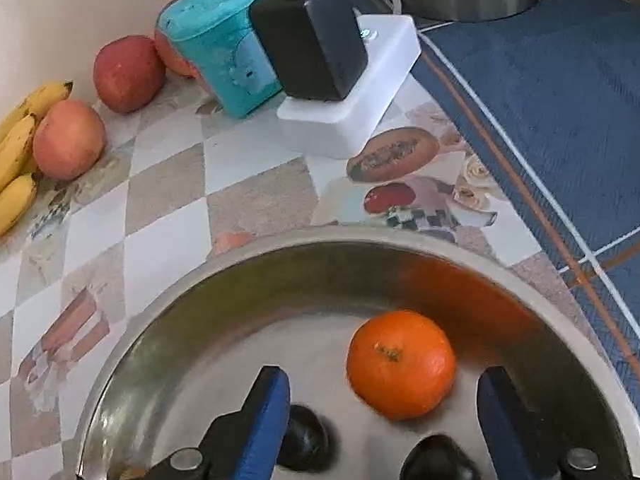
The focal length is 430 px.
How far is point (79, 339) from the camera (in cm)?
22.3
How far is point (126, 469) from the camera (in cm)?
16.4
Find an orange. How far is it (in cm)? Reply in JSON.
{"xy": [399, 358], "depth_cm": 14.4}
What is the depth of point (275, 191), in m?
0.242
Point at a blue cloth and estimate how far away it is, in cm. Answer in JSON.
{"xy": [576, 97], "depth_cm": 23.0}
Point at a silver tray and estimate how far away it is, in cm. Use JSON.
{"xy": [285, 301], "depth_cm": 18.9}
